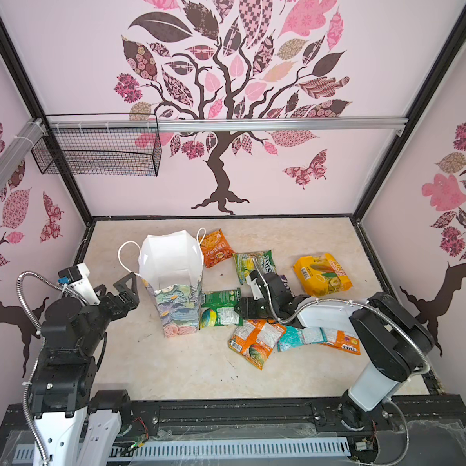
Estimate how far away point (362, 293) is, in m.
1.007
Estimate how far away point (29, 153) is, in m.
0.821
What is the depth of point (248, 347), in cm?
84.5
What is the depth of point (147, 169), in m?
0.888
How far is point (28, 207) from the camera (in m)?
0.865
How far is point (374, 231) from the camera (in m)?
1.197
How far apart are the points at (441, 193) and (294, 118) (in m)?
0.498
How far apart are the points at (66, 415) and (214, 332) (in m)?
0.533
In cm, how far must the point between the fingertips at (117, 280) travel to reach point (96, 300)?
10.5
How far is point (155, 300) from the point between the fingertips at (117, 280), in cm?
11.0
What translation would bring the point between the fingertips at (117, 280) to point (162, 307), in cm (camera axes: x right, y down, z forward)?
9.1, 8.3, 8.1
